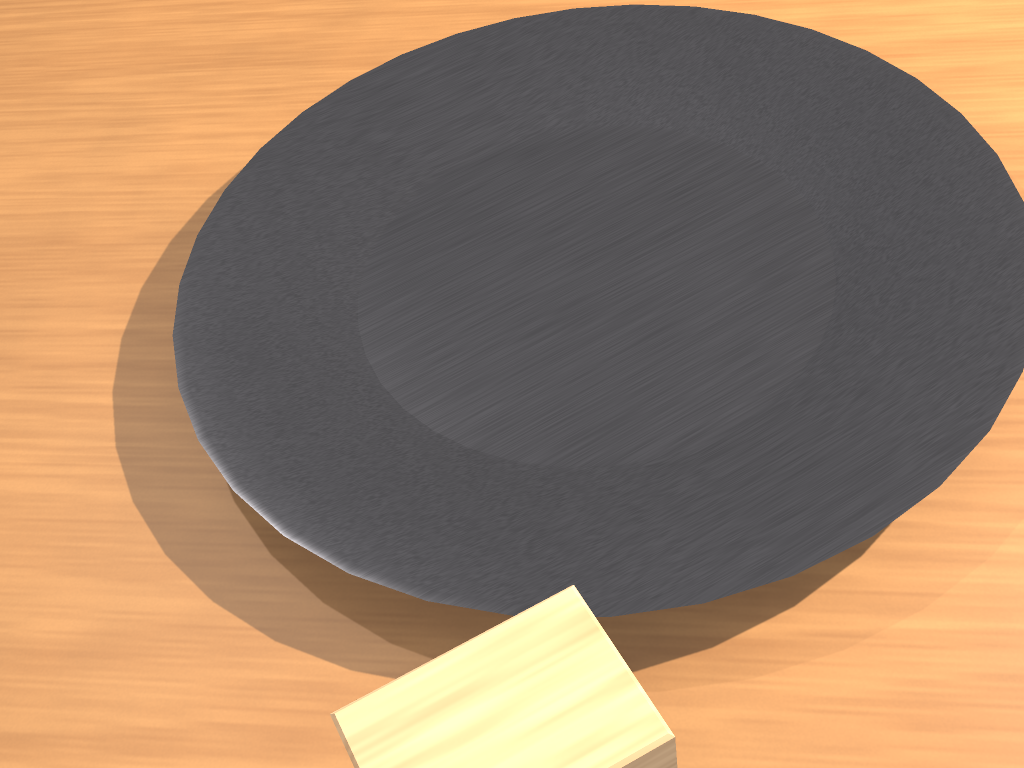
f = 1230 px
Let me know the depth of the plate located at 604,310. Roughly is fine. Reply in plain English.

The distance between the lens and the plate located at 604,310 is 15 inches.

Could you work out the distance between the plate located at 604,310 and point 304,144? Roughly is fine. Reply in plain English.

Straight-line distance, the plate located at 604,310 to point 304,144: 5 inches.

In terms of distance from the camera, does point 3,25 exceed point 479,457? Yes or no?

Yes.

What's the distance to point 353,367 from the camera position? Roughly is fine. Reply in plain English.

The camera is separated from point 353,367 by 15 inches.

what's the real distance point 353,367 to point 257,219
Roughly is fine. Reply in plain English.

The real-world distance between point 353,367 and point 257,219 is approximately 3 inches.

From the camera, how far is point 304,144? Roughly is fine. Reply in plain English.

Along the camera's viewing axis, point 304,144 is 17 inches out.

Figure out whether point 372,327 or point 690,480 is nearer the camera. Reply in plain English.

In the comparison between point 690,480 and point 372,327, the closer to the camera is point 690,480.

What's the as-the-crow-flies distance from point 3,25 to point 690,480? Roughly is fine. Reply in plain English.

The segment joining point 3,25 and point 690,480 has a length of 16 inches.

